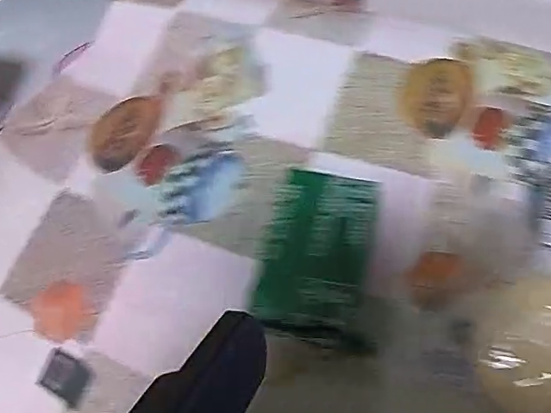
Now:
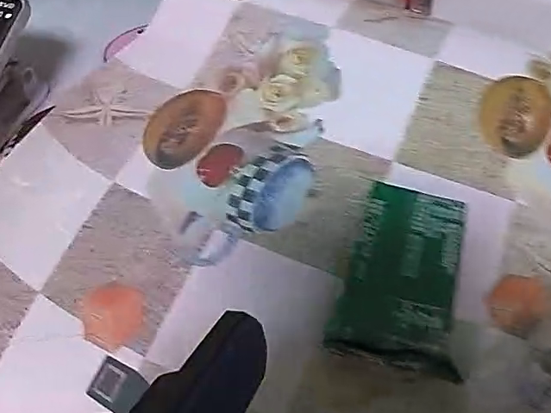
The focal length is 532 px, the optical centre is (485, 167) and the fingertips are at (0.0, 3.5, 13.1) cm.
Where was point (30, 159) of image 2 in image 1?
out of view
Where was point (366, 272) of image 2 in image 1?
[282, 254]
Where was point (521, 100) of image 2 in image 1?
[441, 82]
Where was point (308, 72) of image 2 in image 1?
[238, 71]
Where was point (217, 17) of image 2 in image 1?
[155, 27]
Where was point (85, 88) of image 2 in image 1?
[36, 103]
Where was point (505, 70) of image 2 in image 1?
[427, 54]
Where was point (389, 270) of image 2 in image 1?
[300, 250]
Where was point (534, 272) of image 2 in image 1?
[452, 247]
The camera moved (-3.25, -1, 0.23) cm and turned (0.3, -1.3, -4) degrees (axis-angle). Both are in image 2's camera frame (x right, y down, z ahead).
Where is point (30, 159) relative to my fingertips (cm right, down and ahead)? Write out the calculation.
In image 1: out of view, so can't triangulate
Depth: about 17.9 cm
Right of the camera: about -21.1 cm
Down from the camera: about -0.4 cm
Offset = (right, down, depth) - fingertips = (-21.1, -0.4, 17.9) - (0.0, 3.5, 13.1) = (-21.1, -3.9, 4.8) cm
Would the fingertips close on that exact spot? no
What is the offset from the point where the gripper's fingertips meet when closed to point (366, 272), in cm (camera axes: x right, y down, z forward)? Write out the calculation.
In image 1: (282, 254)
Lens distortion: too large to triangulate
Depth: about 18.9 cm
Right of the camera: about -4.4 cm
Down from the camera: about 3.9 cm
Offset = (right, down, depth) - fingertips = (-4.4, 3.9, 18.9) - (0.0, 3.5, 13.1) = (-4.4, 0.4, 5.8) cm
Would the fingertips close on that exact spot? no
